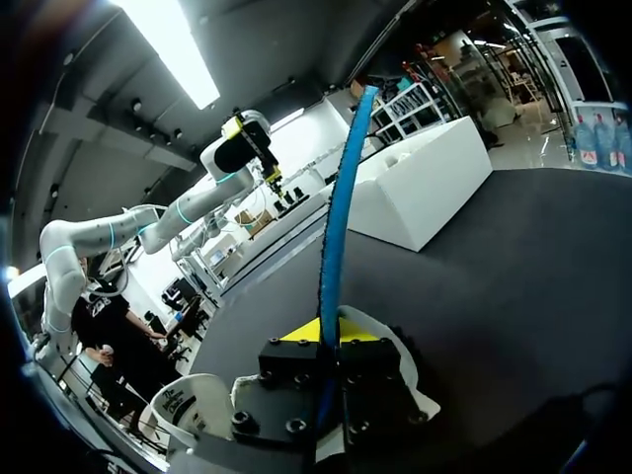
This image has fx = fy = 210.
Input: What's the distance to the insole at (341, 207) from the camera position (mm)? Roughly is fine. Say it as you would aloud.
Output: eighty-two millimetres
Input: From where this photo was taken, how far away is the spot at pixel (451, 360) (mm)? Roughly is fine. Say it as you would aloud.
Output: one hundred forty-six millimetres
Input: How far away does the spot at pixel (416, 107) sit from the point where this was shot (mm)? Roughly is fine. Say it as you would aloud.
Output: two thousand six hundred sixteen millimetres
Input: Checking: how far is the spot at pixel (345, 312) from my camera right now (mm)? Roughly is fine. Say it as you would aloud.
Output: one hundred seventeen millimetres
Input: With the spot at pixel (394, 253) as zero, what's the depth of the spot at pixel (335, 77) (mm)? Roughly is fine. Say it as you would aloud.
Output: three thousand two hundred twenty-two millimetres
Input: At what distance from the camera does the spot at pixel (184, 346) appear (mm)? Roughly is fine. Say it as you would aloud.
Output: three thousand one hundred twenty-seven millimetres
